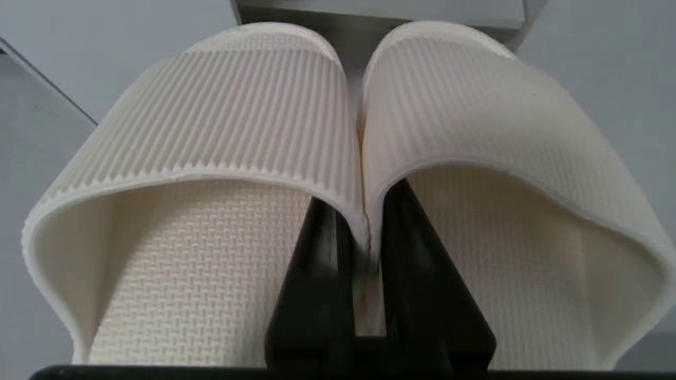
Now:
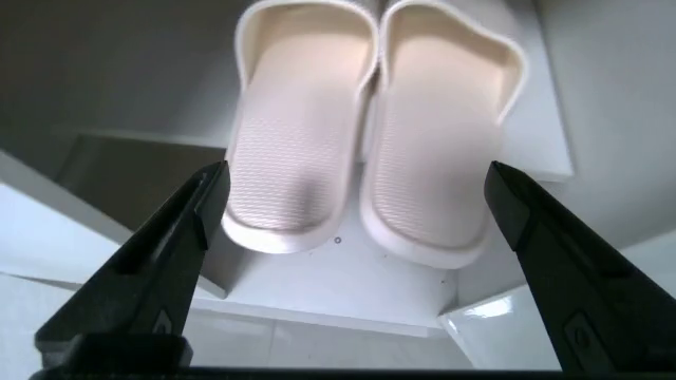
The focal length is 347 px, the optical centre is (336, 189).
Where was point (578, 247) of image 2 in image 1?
on the gripper
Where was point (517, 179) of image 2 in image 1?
on the gripper
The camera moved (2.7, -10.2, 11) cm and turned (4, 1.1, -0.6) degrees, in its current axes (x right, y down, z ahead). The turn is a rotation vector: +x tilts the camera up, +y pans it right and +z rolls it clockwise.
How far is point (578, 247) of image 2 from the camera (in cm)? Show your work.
In image 1: it moves with the camera, so can't triangulate
Estimated depth ≈ 8.2 cm
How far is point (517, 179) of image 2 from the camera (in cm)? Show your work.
In image 1: it moves with the camera, so can't triangulate
Estimated depth ≈ 10.8 cm
